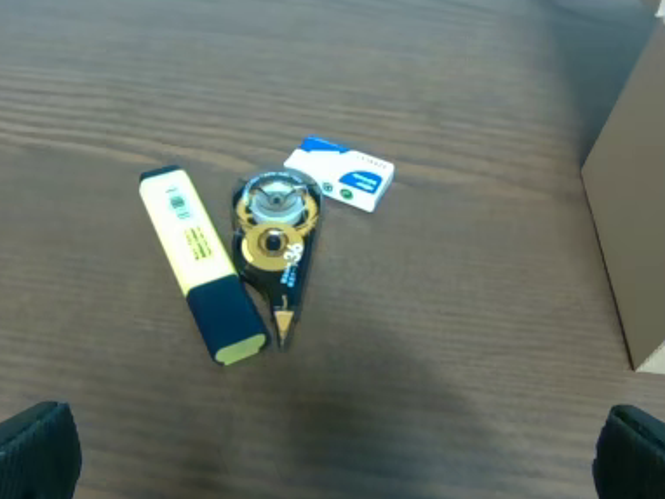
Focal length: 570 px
Project the fingertip-to-yellow highlighter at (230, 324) vector onto the approach axis: how long is it? Answer in cm. Just the number.
Answer:
12.4
How much left-right adjustment before the fingers are lined up with the yellow highlighter? Answer in cm.
Answer:
left: 4.2
